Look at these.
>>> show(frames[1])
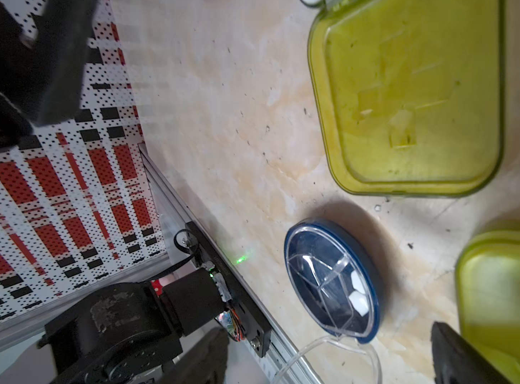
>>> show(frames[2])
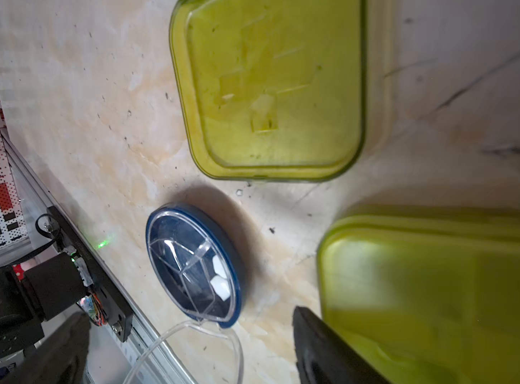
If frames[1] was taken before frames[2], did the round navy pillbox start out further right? yes
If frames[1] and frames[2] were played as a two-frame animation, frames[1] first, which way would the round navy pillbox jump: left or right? left
